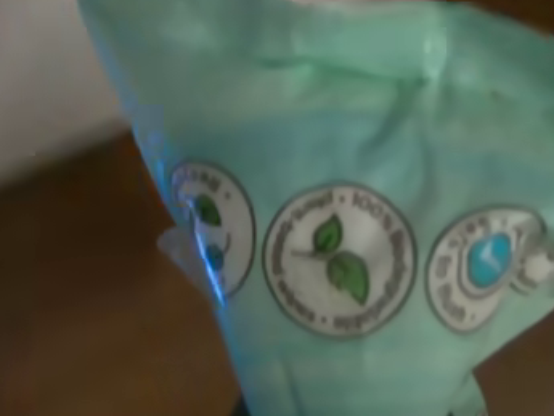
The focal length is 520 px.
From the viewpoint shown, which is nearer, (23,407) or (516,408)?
(516,408)

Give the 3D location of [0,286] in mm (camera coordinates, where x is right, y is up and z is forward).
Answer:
(-138, -39, 281)

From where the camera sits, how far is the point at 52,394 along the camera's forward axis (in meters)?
0.264

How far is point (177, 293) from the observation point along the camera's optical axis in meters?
0.268

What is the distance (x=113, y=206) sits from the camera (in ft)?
0.930

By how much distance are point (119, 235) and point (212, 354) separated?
7.8cm

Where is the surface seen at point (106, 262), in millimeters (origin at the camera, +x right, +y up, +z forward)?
(-85, -27, 277)

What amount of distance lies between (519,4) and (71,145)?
0.265m

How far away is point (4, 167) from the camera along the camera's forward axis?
296mm

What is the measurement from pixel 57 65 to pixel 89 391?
5.97 inches

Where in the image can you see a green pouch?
[360, 252]

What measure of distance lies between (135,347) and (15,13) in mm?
156

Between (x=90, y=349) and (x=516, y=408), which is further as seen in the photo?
(x=90, y=349)

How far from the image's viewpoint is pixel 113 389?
0.855ft

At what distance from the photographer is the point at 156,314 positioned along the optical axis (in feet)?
0.875

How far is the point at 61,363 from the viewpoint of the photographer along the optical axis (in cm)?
26.7

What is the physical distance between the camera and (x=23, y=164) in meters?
0.297
